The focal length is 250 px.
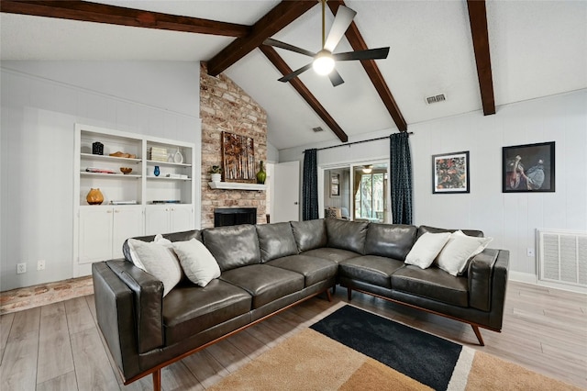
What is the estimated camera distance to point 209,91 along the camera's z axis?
484cm

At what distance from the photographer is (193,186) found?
4.47 meters

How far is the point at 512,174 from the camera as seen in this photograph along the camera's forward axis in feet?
12.2

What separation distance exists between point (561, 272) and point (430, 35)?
3.53m

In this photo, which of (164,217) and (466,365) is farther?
(164,217)

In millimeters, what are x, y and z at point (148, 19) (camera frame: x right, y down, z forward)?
(-1617, -1953, 2797)

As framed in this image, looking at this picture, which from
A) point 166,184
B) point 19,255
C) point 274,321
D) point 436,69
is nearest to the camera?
point 274,321

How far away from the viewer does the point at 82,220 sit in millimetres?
3254

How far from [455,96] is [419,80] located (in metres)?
0.64

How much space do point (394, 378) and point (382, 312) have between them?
101 centimetres

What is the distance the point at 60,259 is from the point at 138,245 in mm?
2219

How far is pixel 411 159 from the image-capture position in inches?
186

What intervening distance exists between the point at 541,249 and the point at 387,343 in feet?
9.97

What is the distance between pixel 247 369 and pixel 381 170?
4486mm

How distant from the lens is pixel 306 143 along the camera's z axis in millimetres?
6473

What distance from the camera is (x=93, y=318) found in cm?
248

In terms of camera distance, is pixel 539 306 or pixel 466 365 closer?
pixel 466 365

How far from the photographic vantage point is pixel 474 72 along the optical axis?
3.49 meters

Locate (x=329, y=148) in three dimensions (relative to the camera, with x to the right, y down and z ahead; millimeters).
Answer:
(868, -1132, 6027)

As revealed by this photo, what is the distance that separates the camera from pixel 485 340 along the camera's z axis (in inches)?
84.0

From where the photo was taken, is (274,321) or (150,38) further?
(150,38)

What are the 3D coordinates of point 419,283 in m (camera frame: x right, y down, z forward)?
(1.17, 0.81, 2.33)

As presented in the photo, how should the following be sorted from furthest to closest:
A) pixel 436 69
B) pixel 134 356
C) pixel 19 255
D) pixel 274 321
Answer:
pixel 436 69 → pixel 19 255 → pixel 274 321 → pixel 134 356
